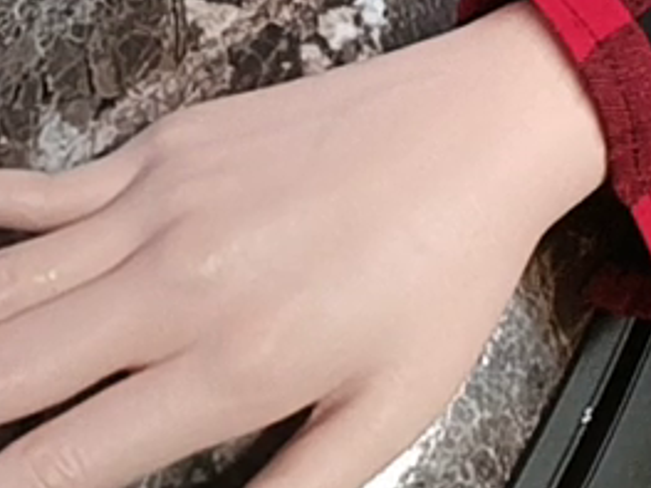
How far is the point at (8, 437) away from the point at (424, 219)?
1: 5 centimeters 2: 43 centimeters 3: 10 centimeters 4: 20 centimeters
3
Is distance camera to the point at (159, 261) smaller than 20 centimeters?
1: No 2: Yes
2
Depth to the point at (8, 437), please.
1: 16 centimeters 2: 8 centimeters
1
